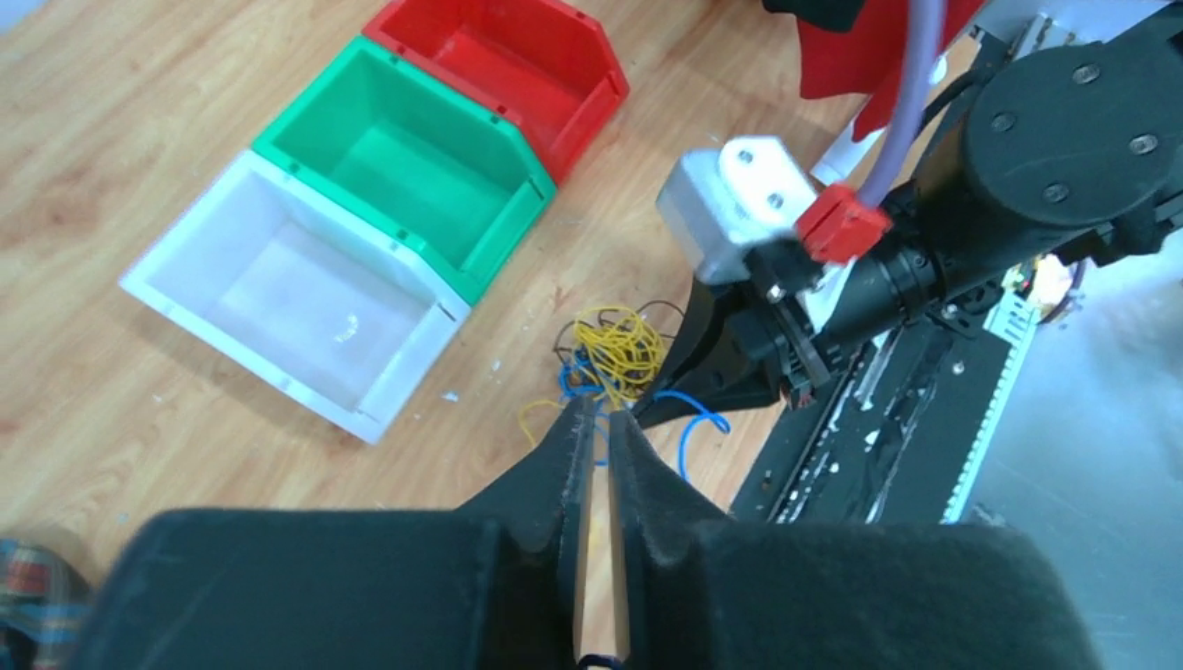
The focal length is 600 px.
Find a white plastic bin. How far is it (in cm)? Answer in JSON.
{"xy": [272, 275], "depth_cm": 46.5}
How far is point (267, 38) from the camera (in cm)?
52.3
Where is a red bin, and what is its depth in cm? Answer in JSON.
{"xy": [519, 52], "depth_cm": 54.3}
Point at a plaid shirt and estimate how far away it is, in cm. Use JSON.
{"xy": [42, 586], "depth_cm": 36.3}
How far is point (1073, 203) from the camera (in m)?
0.178
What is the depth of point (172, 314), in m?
0.374
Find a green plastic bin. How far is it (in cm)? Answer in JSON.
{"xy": [405, 152], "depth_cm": 50.8}
